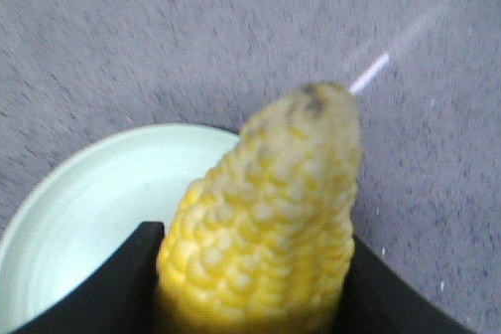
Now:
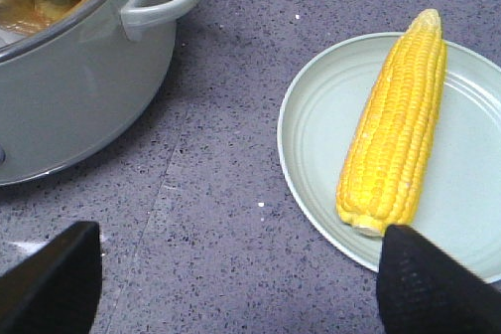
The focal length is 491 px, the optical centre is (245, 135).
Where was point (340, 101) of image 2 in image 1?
[85, 229]
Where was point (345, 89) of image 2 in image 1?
[89, 210]
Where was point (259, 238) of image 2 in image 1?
out of view
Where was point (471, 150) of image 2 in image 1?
hidden
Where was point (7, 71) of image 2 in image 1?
out of view
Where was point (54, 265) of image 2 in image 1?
on the gripper
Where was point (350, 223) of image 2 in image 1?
out of view
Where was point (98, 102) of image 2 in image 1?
out of view
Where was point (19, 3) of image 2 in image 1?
out of view
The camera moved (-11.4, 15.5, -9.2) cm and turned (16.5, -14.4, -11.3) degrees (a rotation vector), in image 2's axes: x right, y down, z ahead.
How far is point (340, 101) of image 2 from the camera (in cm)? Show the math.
Same point in image 1: (85, 229)
Lens distortion: small
Corrected for the turn = (85, 229) rotated by (-16.5, 14.4, 11.3) degrees = (175, 355)
Shift in y = 355 − 101 = 254 px
Pixels from centre = 355 − 135 = 220 px
Depth = (focal length × move down − pixels from centre × move ahead) / shift = (491 × 15.5 − 220 × (-9.2)) / 254 = (7610.5 − (-2024)) / 254 = 9634.5 / 254 = 37.9 cm
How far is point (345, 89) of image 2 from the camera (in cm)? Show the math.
Same point in image 1: (89, 210)
Lens distortion: small
Corrected for the turn = (89, 210) rotated by (-16.5, 14.4, 11.3) degrees = (184, 335)
Shift in y = 335 − 89 = 246 px
Pixels from centre = 335 − 135 = 200 px
Depth = (focal length × move down − pixels from centre × move ahead) / shift = (491 × 15.5 − 200 × (-9.2)) / 246 = (7610.5 − (-1840)) / 246 = 9450.5 / 246 = 38.4 cm
